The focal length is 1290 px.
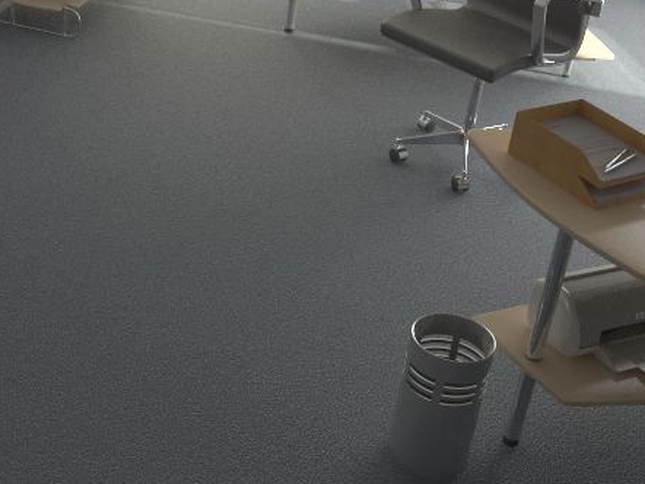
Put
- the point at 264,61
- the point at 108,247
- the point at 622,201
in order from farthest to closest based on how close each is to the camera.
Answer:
the point at 264,61
the point at 108,247
the point at 622,201

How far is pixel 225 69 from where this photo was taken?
209 inches

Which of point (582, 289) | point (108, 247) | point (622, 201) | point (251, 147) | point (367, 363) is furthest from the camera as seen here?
point (251, 147)

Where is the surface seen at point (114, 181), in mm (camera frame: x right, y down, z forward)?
(-710, -207, 4379)

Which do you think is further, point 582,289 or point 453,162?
point 453,162

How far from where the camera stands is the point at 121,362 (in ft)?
11.6

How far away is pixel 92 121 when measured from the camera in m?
4.74

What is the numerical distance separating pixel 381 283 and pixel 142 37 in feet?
6.54

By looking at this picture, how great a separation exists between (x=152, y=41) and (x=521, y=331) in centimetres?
262

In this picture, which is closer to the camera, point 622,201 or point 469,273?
point 622,201

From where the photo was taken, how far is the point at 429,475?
3289 millimetres

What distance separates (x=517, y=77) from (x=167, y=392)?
109 inches

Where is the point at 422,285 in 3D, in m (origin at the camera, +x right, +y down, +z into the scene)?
(0.31, 0.13, 4.08)

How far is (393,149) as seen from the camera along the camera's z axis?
4.77 metres

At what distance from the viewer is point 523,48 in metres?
4.46

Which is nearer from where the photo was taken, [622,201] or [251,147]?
[622,201]

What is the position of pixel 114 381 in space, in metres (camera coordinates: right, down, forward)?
(-0.56, 0.37, 3.45)

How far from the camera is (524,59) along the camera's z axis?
4390 millimetres

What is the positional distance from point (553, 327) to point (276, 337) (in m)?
0.82

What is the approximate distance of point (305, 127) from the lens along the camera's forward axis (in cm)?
494

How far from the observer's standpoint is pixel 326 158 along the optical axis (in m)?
4.74

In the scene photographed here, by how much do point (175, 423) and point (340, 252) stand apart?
3.44 ft

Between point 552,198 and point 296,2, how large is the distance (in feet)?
9.26
